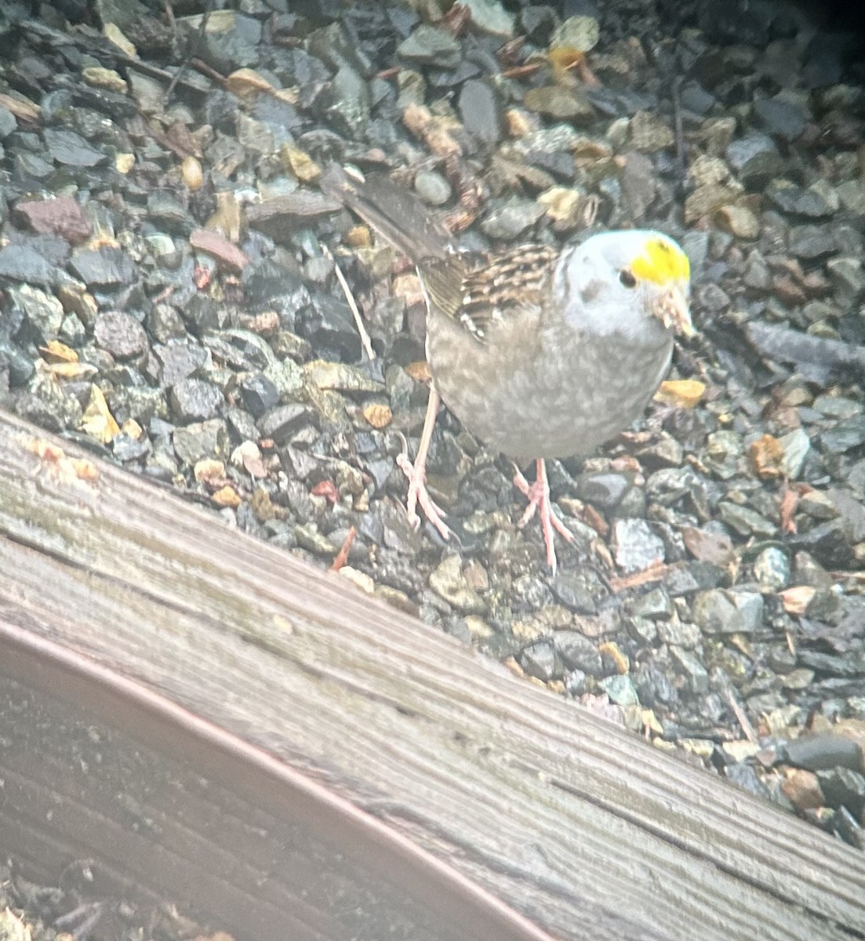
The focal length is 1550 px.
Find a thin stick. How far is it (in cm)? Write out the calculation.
Location: (351, 305)
Edge pixels: (325, 245), (374, 358)
Apparent size = sqrt((374 - 325)**2 + (358 - 245)**2) = 123 px
True size ~ 4.3 cm
Distance from the camera = focal length * true size / apparent size = 1550 * 4.3 / 123 = 54.2 cm
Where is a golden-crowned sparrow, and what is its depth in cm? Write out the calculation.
Location: (532, 336)
Edge pixels: (324, 187), (643, 406)
Apparent size = sqrt((643 - 324)**2 + (406 - 187)**2) = 387 px
True size ~ 13.4 cm
Distance from the camera = focal length * true size / apparent size = 1550 * 13.4 / 387 = 53.7 cm
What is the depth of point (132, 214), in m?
0.508
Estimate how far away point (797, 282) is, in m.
0.578
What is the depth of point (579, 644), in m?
0.523
